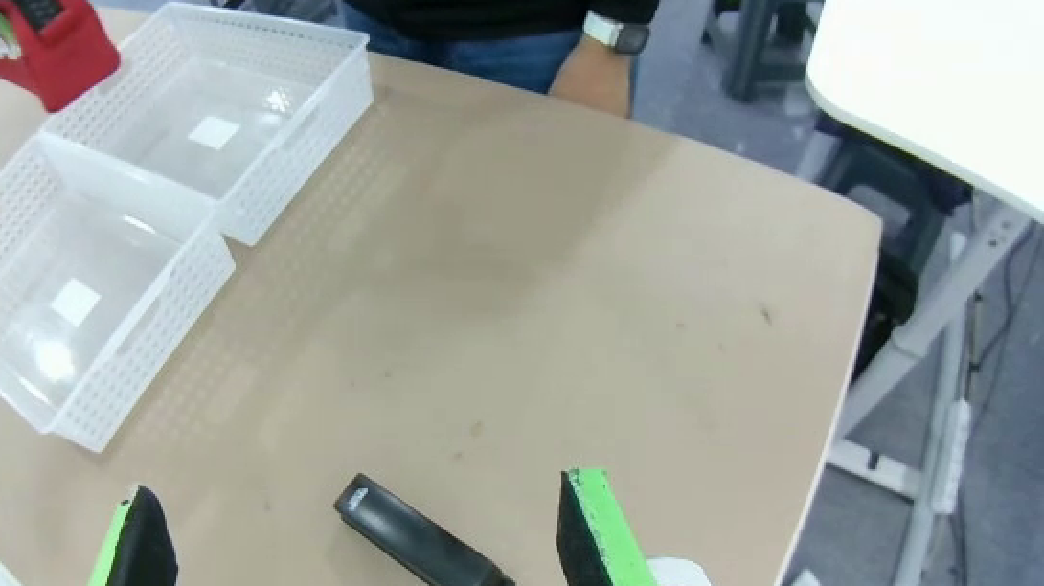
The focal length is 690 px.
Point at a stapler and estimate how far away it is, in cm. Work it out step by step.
Pixel: (422, 550)
Endpoints: (408, 569), (440, 526)
Span in pixels = sqrt((440 - 408)**2 + (569 - 526)**2) = 54 px
Real span ~ 3.2 cm
Depth = focal length * real span / span in pixels = 690 * 3.2 / 54 = 40.9 cm
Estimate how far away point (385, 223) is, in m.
0.560
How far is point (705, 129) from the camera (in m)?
1.715
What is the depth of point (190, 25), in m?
0.683
